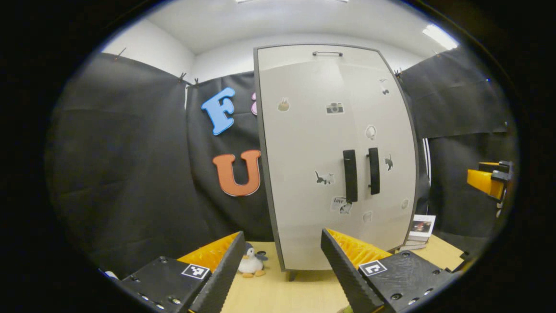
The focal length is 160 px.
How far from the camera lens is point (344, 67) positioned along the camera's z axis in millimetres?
414

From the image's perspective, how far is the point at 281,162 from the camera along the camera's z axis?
16.28 inches

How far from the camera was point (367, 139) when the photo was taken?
399 millimetres

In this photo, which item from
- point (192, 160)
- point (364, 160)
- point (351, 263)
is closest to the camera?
point (351, 263)

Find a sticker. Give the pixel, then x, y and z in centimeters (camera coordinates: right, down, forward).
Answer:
(340, 204), at (18.1, 15.5, 39.5)

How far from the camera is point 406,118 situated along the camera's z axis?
1.251 ft

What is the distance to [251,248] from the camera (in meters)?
0.557

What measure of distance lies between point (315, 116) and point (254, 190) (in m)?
0.714

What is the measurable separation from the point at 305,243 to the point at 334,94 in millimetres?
526

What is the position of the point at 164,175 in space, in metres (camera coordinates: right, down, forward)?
(-0.634, 0.107, 0.677)

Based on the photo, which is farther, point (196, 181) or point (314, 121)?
point (196, 181)

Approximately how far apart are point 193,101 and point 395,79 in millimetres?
1223

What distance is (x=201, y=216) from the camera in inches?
34.61

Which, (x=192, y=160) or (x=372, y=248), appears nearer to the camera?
(x=372, y=248)

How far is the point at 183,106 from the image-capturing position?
884mm

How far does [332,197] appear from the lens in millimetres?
397

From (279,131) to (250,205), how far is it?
725 millimetres

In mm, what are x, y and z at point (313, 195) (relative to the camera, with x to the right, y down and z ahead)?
(98, 123, 402)
